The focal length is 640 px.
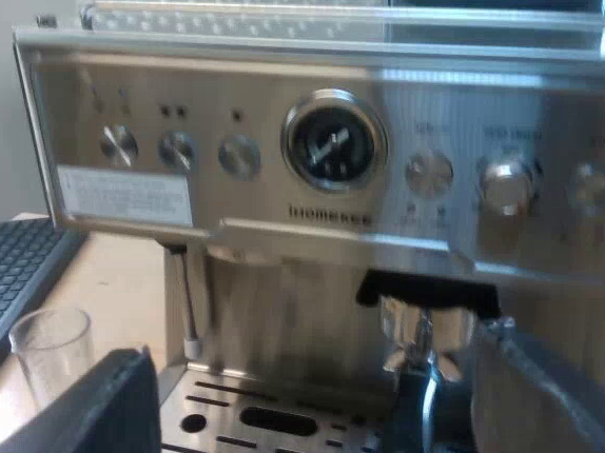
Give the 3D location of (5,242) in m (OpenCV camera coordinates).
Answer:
(-0.358, 0.020, 0.787)

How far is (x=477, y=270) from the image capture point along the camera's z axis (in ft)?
0.929

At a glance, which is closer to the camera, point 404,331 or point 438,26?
point 438,26

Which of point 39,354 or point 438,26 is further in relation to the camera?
point 39,354

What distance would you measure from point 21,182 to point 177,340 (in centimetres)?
90.8

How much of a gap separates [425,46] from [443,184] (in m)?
0.057

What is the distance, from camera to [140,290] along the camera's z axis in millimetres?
712

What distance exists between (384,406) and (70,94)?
0.978 feet

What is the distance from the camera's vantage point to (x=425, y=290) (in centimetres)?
34.6

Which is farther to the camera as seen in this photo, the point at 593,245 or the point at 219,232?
the point at 219,232

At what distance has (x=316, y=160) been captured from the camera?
0.283 m

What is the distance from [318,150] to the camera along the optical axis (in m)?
0.281

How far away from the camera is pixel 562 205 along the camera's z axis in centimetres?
26.2

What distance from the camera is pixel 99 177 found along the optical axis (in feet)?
1.037

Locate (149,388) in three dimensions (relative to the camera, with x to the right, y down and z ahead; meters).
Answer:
(-0.026, 0.027, 0.108)

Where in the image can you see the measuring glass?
(55,350)

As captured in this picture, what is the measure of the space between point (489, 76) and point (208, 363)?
33.2cm

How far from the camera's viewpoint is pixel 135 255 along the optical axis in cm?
78.5
